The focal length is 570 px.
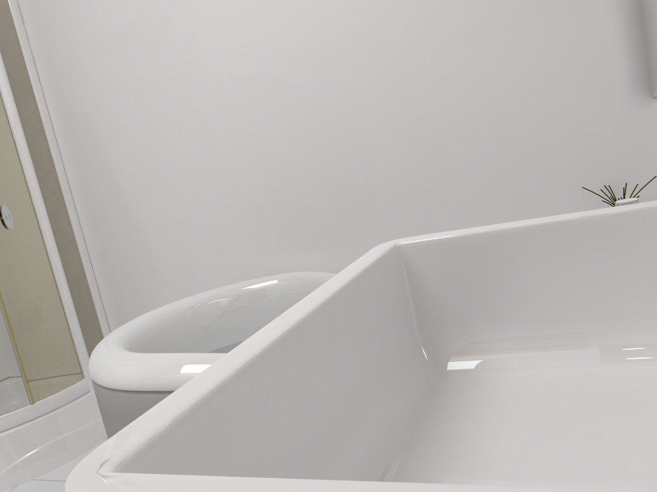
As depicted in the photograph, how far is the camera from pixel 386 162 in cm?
218

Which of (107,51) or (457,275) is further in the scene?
(107,51)

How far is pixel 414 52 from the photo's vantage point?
2052 millimetres

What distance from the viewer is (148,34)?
96.6 inches

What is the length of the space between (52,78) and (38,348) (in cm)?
127

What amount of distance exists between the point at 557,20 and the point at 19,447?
2679mm

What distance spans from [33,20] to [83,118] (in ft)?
1.67

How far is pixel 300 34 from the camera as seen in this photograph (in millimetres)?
2197

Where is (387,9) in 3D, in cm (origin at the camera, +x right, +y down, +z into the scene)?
(21, -86, 205)

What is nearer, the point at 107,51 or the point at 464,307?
the point at 464,307

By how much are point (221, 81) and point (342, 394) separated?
6.61ft

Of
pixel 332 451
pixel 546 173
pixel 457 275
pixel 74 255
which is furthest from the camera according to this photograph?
pixel 74 255

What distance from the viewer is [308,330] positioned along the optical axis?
55cm

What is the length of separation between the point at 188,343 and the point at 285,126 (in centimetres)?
94

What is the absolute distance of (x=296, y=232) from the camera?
2.39 meters

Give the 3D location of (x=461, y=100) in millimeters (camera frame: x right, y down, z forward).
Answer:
(474, -520, 2026)

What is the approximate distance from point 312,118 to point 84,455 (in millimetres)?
1828

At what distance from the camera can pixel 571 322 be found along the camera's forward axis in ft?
2.54

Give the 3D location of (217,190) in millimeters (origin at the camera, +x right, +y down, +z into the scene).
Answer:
(-488, -243, 2494)

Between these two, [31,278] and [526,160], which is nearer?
[526,160]

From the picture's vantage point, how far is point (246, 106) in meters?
2.35

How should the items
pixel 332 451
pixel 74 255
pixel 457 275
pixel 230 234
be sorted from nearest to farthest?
pixel 332 451, pixel 457 275, pixel 230 234, pixel 74 255

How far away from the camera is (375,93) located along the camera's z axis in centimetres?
214
